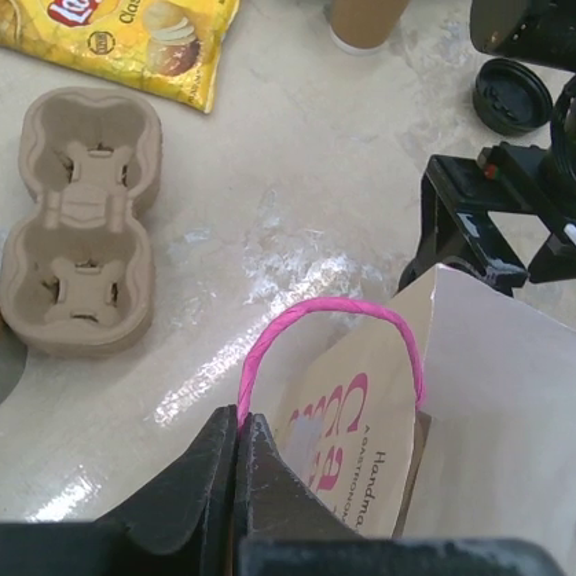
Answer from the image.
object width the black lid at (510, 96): 8.6 cm
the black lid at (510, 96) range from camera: 57.7 cm
